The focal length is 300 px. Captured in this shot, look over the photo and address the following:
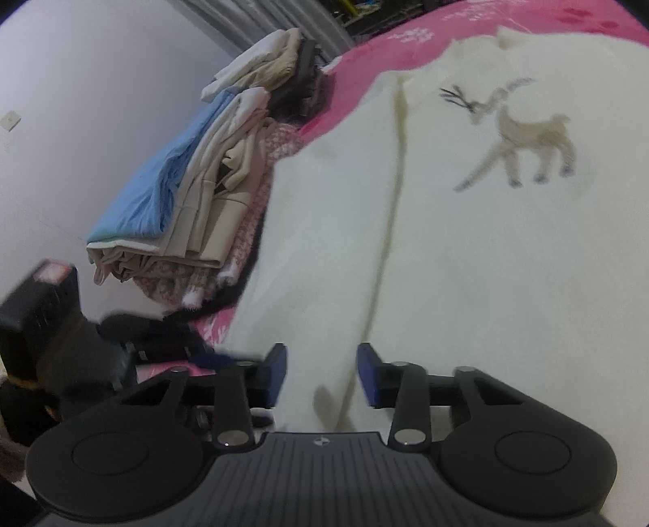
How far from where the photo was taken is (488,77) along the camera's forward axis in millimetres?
251

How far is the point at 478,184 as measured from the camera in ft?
0.655

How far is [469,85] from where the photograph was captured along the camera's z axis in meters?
0.264

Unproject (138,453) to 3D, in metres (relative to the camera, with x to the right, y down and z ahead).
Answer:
(-0.036, 0.034, 0.044)

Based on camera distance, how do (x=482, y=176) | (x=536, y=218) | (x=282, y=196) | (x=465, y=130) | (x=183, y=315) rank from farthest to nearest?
(x=183, y=315), (x=282, y=196), (x=465, y=130), (x=482, y=176), (x=536, y=218)

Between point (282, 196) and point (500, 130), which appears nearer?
point (500, 130)

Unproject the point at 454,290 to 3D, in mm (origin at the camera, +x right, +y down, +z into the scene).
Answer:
(81, 8, 175)

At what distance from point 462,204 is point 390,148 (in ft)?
0.345

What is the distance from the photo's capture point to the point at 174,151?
1.050 ft

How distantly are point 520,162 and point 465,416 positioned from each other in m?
0.205

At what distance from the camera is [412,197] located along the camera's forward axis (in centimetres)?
23.4

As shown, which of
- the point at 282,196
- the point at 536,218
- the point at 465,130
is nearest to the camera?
the point at 536,218

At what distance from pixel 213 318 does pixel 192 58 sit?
1721 millimetres

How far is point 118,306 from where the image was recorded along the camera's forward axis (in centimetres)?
100.7

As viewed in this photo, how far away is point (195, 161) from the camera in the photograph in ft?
1.046

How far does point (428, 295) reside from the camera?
186 millimetres

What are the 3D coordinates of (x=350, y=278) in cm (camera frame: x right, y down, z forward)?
(2.0, 0.1, 22.5)

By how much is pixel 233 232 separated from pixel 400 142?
212 mm

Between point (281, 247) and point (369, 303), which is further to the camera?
point (281, 247)

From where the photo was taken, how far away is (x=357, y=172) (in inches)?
10.80

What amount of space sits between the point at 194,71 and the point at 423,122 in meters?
1.656

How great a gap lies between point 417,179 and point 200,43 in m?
1.918

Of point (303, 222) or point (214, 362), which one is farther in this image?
point (303, 222)
